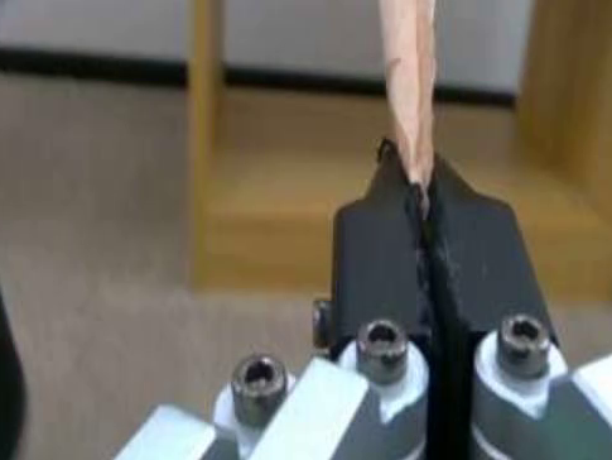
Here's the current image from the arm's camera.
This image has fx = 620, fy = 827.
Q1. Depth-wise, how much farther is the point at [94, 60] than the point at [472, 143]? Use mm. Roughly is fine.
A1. 246

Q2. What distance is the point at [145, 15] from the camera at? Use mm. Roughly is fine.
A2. 1195

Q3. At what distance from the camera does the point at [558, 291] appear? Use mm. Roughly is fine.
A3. 806

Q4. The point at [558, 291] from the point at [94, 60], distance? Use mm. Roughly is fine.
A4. 919

